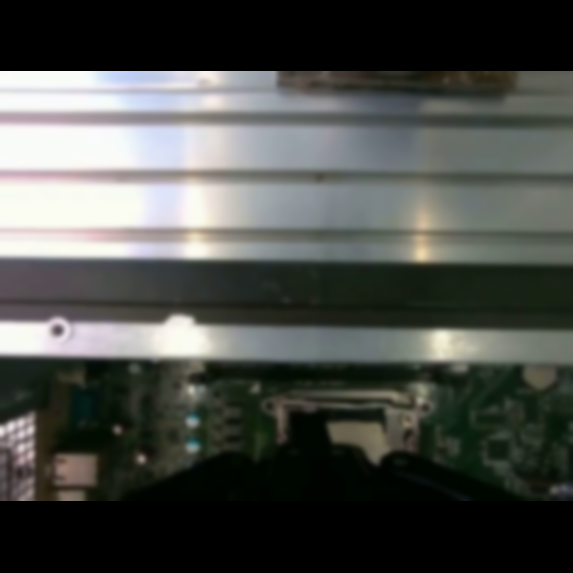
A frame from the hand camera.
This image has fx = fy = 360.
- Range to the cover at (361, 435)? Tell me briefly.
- The depth is 205 millimetres.
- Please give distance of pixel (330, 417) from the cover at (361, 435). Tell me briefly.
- ~20 millimetres
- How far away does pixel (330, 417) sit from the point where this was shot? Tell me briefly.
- It's about 207 millimetres away.
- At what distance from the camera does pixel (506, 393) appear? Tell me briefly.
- Estimated at 213 millimetres.
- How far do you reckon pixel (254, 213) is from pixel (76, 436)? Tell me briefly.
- They're about 175 millimetres apart.
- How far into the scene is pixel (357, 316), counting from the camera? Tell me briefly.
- About 66 millimetres from the camera.
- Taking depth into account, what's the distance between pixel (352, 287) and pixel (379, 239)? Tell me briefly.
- Around 194 millimetres, point to point.
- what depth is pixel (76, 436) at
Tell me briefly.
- 201 millimetres from the camera.
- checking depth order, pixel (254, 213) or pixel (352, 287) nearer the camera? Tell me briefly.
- Pixel (352, 287), by the look of it.
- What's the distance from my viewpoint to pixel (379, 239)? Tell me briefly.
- The depth is 248 millimetres.
